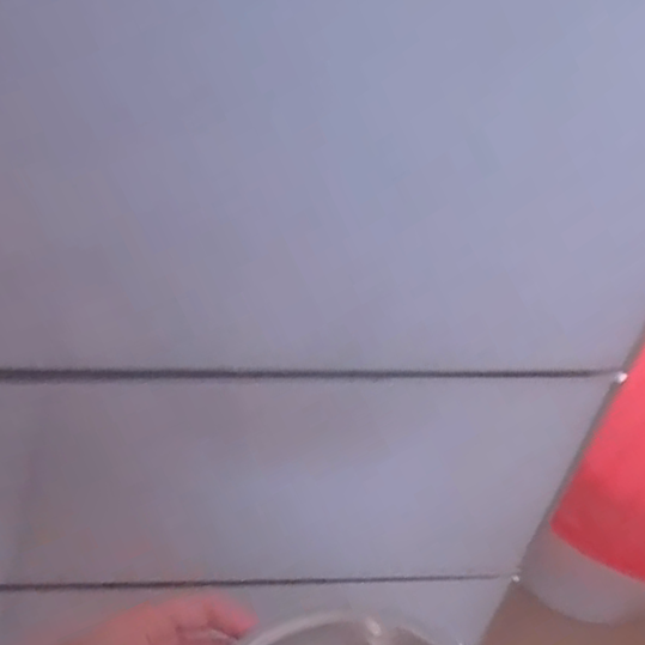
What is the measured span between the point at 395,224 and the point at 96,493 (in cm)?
57.6

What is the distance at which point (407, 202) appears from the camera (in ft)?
3.458

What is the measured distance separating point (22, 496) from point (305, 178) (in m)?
0.497

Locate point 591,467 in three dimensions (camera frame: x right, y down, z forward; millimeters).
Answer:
(279, 150, 796)

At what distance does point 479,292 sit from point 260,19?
583 mm

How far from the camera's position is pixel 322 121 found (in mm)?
910

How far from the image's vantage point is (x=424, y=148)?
40.08 inches

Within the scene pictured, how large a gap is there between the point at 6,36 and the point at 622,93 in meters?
1.059

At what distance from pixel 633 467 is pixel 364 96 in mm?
494

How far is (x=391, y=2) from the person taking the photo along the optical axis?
859 mm

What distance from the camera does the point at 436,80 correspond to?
95.4cm

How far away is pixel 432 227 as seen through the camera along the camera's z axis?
3.546 ft

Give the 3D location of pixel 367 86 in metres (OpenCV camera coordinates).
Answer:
(0.054, -0.254, 0.908)

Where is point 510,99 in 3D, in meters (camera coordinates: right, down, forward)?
(0.247, -0.285, 1.054)

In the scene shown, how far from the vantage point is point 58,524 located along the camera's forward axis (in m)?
0.649

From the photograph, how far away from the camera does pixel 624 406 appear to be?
779mm

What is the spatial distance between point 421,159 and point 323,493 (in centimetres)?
54.8

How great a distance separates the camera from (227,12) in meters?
0.710
